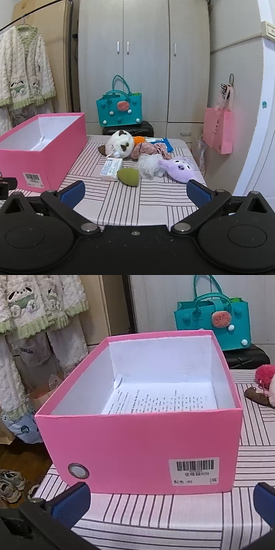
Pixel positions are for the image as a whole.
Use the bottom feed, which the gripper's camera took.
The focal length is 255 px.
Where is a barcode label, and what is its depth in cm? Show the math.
Pixel: (193, 471)
Edges: (170, 473), (219, 470)
Span in pixels = sqrt((219 - 170)**2 + (473 - 470)**2) = 49 px
True span ~ 5.1 cm
Distance = focal length * true span / span in pixels = 255 * 5.1 / 49 = 26.5 cm
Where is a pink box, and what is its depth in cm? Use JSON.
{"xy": [140, 447], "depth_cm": 24.3}
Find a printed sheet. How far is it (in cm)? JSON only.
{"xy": [161, 402], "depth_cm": 45.6}
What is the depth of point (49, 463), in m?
1.376
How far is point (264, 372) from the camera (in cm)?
47.5
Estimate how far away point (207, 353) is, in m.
0.472
